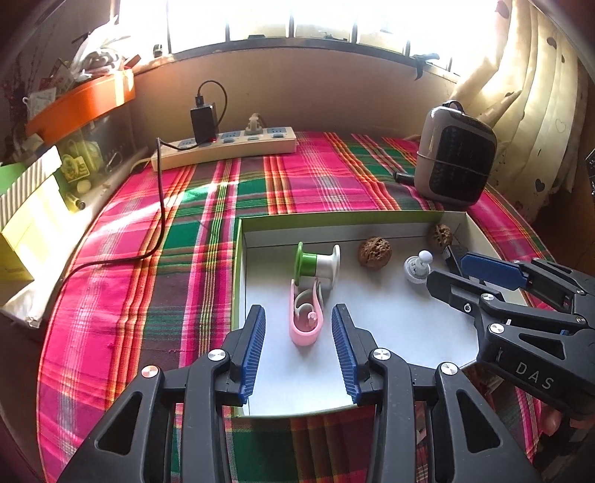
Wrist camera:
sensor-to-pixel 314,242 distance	209 mm
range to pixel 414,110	441 mm
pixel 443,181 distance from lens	248 mm
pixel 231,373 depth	72 mm
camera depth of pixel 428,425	53 mm
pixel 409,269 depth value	178 mm
